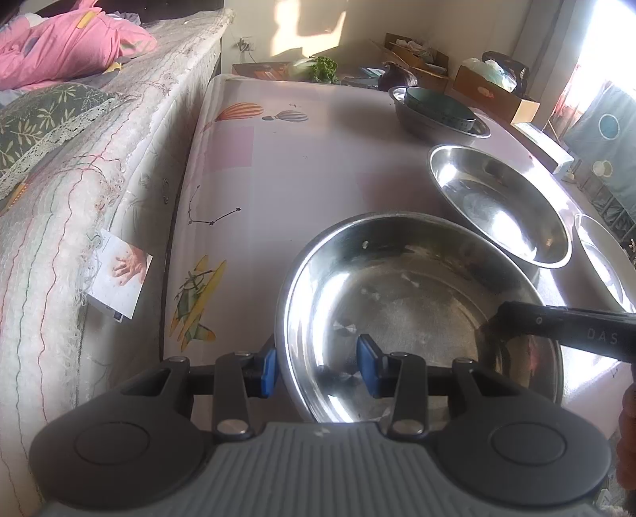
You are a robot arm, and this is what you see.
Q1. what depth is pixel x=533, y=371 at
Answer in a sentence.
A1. Along the camera's viewing axis, pixel x=533, y=371 is 5.8 in out.

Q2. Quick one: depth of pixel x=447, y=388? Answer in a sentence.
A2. In camera coordinates, pixel x=447, y=388 has a depth of 3.3 in.

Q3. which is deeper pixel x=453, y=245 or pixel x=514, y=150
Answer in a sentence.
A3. As for pixel x=453, y=245 and pixel x=514, y=150, the farther away is pixel x=514, y=150.

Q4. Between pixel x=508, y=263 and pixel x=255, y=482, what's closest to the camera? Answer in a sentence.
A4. From the camera's viewpoint, the closer of pixel x=508, y=263 and pixel x=255, y=482 is pixel x=255, y=482.

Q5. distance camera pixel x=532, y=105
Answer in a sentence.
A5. The camera is separated from pixel x=532, y=105 by 35.7 in.

